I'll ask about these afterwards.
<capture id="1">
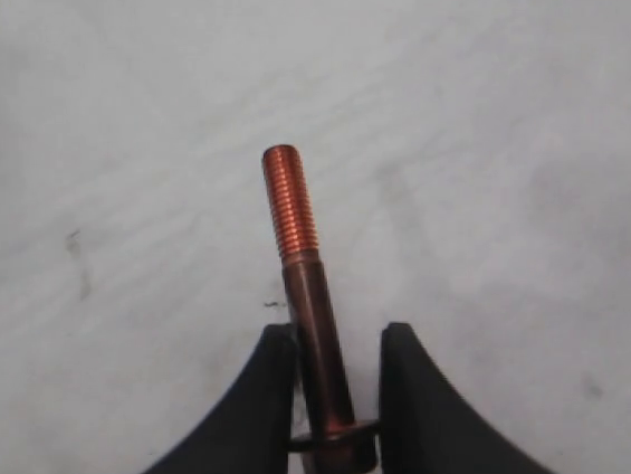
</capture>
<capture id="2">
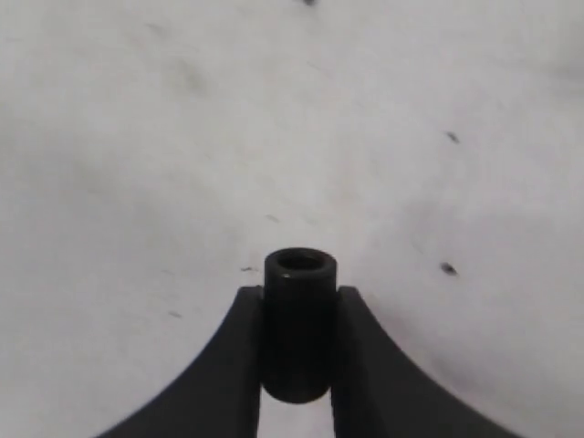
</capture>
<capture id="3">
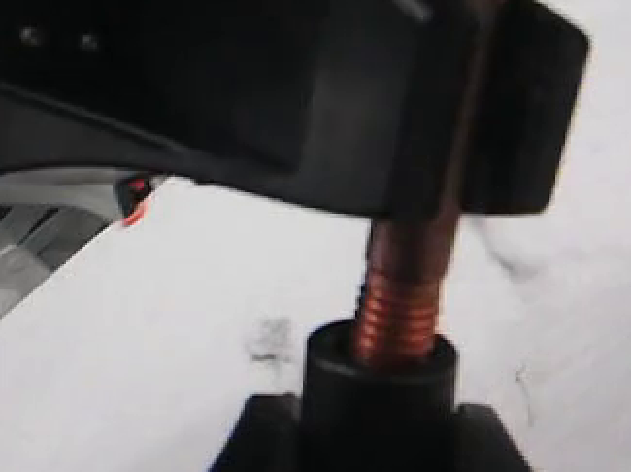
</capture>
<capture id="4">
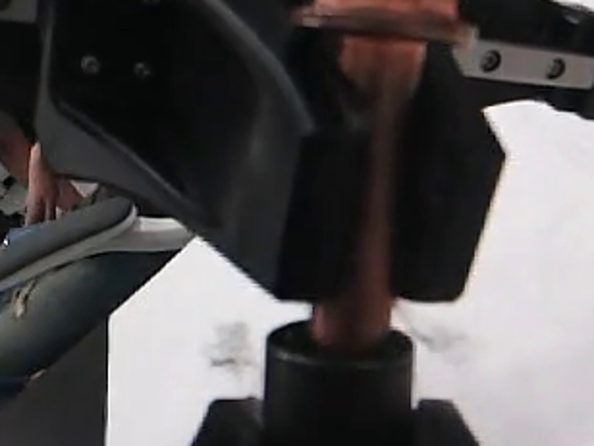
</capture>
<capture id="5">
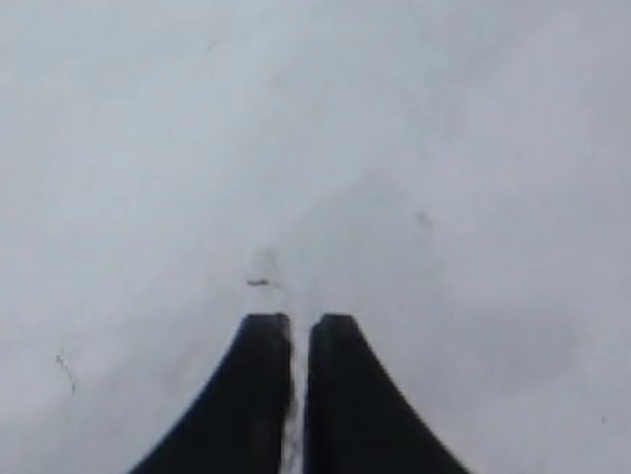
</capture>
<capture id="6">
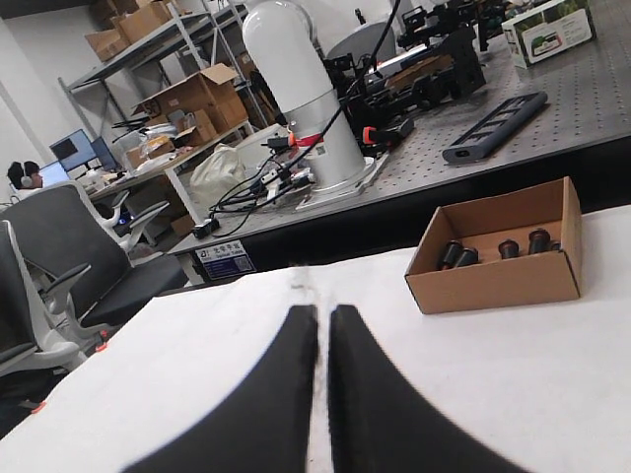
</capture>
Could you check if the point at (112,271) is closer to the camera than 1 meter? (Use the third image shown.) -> yes
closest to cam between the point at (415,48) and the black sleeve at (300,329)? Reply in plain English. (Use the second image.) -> The black sleeve at (300,329), it seems.
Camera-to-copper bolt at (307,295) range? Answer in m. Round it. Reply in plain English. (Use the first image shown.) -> 0.12 meters.
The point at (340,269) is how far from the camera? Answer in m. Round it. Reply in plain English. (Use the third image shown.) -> The camera is 0.46 meters from the point at (340,269).
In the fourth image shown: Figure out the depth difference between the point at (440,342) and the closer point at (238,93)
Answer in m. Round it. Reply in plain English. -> The gap is 0.30 meters.
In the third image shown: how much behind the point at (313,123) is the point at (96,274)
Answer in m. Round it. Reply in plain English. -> Roughly 0.56 meters.
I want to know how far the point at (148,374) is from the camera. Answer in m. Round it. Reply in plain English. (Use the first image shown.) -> Roughly 0.19 meters from the viewpoint.
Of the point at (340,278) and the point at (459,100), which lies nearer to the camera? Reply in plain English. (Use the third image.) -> That would be the point at (459,100).
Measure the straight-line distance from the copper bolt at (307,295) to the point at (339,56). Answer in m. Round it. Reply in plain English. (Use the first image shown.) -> It's about 0.10 meters.
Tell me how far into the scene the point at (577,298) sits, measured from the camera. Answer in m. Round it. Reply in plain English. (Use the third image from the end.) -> Estimated at 0.38 meters.
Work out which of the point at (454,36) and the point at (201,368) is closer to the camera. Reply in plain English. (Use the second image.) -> The point at (201,368) is closer.
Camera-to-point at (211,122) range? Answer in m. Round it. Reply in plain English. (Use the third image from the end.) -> I'd estimate 0.12 meters.
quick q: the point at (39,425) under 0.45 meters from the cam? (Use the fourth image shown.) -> no
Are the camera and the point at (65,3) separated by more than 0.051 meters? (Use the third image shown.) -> yes
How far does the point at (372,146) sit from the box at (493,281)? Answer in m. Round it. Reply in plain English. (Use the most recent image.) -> 0.53 meters
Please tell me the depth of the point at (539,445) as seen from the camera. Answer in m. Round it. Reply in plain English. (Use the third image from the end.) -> Roughly 0.34 meters.
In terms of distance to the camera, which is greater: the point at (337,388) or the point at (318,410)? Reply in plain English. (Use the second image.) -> I'd go with the point at (318,410).
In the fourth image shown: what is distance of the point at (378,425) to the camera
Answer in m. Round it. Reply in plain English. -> The depth is 0.10 meters.
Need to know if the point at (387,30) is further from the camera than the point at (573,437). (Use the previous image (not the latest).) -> yes
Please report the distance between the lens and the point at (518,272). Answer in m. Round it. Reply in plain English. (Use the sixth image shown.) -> It's about 0.43 meters away.
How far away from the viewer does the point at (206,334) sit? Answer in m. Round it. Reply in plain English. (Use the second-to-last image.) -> It's about 0.35 meters away.
